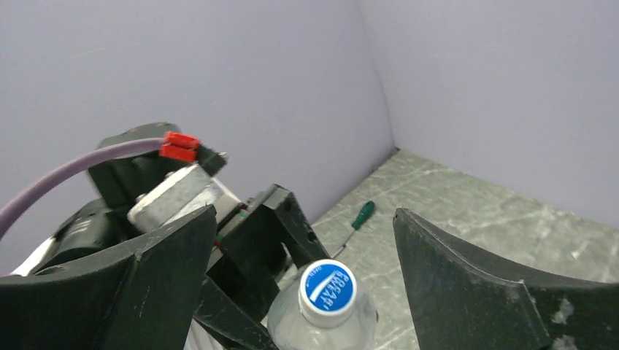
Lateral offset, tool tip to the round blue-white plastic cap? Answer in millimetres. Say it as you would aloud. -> Right twelve millimetres.
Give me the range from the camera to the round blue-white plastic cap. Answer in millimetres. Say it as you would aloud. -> One hundred sixty millimetres.
